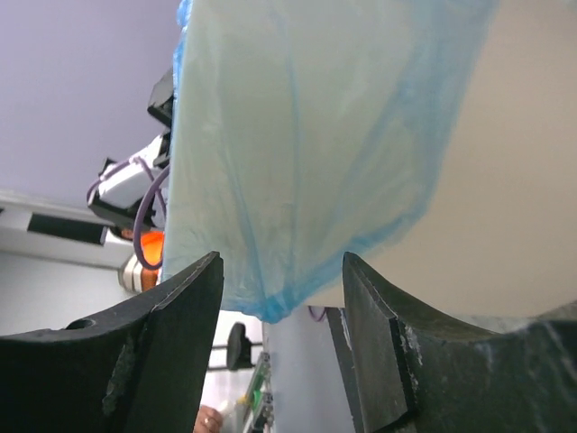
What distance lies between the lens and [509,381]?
36 millimetres

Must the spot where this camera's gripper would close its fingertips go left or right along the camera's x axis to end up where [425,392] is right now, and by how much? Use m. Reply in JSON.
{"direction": "right", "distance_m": 0.026}

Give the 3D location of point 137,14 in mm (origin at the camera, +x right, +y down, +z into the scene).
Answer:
(-317, -401, 705)

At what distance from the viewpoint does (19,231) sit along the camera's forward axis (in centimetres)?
294.5

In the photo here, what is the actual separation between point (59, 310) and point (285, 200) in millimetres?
3082

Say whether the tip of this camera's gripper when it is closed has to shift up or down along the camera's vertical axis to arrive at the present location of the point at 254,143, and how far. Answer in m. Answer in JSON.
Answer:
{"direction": "up", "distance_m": 0.042}

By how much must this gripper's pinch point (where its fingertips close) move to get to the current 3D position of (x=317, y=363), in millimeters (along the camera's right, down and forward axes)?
(46, 254, 495)

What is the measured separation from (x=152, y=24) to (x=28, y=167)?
0.47 meters

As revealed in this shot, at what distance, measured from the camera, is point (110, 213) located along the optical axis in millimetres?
603

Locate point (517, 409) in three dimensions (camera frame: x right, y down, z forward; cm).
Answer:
(2.2, 2.0, 3.5)

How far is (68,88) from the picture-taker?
760 millimetres

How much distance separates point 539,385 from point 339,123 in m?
0.10

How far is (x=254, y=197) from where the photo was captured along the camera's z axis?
133 mm

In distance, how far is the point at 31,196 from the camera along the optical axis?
2.925ft

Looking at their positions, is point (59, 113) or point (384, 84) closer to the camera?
point (384, 84)

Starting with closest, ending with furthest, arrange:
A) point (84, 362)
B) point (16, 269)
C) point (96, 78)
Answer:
point (84, 362)
point (96, 78)
point (16, 269)

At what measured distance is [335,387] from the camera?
556 millimetres

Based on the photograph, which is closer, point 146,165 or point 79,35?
point 146,165

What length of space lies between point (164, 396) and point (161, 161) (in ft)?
1.43

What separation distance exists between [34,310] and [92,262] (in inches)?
23.42

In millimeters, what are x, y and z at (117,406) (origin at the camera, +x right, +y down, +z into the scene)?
(-32, 35, 64)

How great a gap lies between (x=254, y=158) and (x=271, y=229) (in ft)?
0.11

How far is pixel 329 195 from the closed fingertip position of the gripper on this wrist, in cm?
3.4

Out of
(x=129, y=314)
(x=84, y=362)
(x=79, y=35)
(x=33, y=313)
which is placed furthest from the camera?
(x=33, y=313)

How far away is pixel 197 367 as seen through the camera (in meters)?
0.11

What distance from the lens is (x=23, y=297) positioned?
2.61 metres

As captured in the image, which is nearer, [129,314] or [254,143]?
[129,314]
